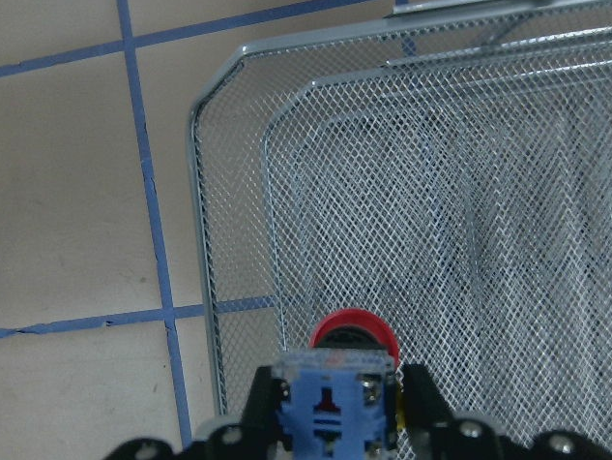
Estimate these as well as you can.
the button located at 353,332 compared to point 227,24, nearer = the button located at 353,332
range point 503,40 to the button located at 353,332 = 6.4 inches
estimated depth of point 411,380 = 5.7 inches
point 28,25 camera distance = 15.9 inches
